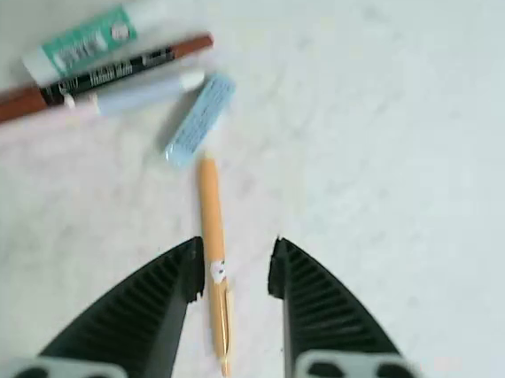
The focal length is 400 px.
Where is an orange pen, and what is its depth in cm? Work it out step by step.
Pixel: (211, 214)
Endpoints: (205, 151), (227, 376)
Apparent size = √((227 - 205)² + (376 - 151)²) = 226 px
Real size ≈ 14.3 cm
Depth = focal length · real size / apparent size = 400 · 14.3 / 226 = 25.3 cm
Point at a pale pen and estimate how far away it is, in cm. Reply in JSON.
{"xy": [81, 107], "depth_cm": 22.7}
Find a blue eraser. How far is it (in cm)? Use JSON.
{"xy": [197, 120], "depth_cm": 22.6}
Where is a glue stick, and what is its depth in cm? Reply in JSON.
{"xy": [84, 41], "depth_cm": 21.4}
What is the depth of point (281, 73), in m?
0.247
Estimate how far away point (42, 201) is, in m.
0.232
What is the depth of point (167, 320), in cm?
9.9
